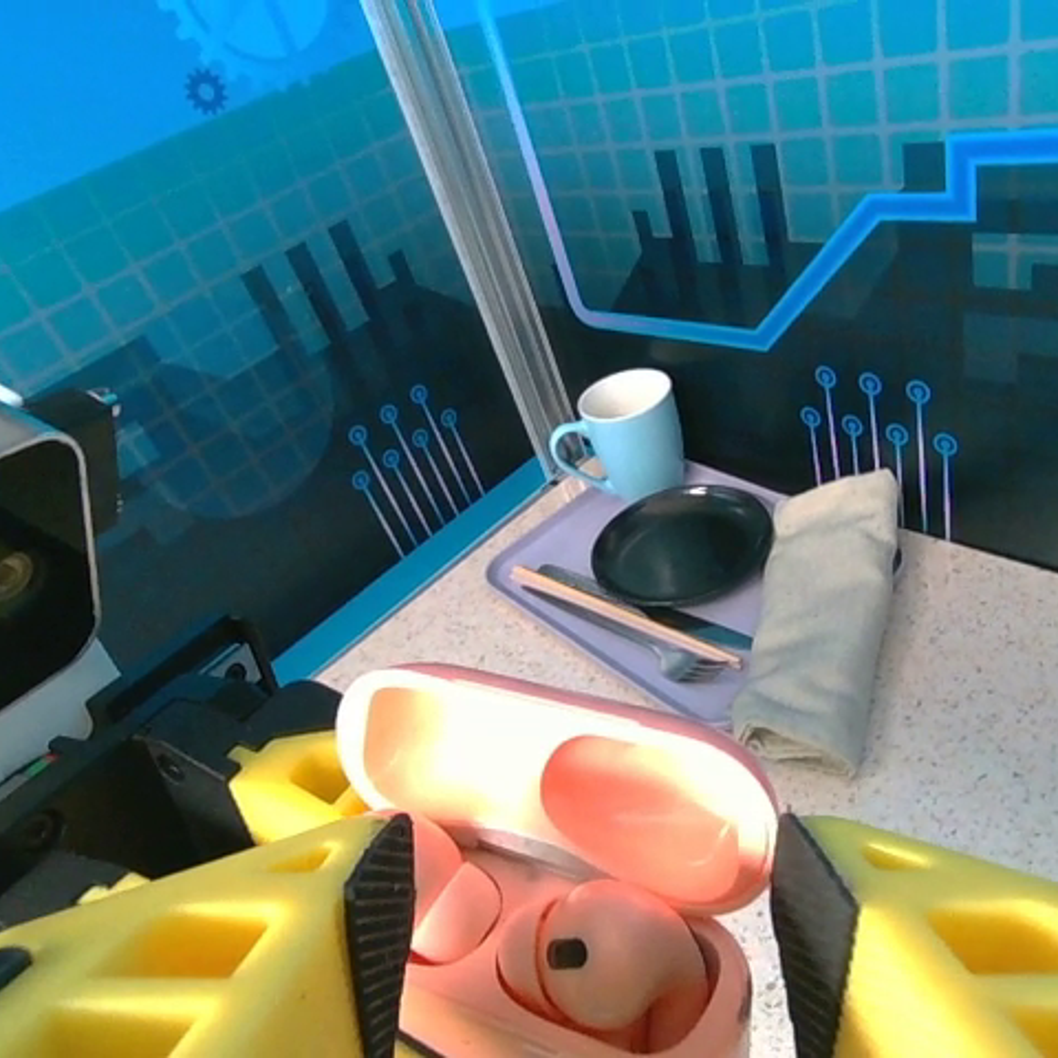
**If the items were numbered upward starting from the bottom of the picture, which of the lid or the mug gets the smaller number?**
the lid

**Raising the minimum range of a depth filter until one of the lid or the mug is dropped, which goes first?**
the lid

